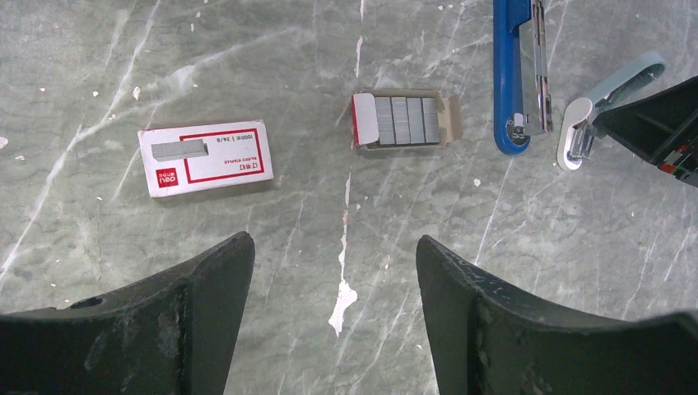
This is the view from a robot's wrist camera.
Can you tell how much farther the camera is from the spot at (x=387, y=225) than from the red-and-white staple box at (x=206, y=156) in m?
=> 0.06 m.
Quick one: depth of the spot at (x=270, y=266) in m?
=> 0.23 m.
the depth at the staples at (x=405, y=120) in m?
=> 0.27 m.
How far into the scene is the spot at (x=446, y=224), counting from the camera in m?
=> 0.29 m.
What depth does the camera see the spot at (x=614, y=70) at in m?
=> 0.38 m.
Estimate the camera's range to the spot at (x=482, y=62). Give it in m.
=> 0.30 m.
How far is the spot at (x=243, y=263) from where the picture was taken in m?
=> 0.13 m.
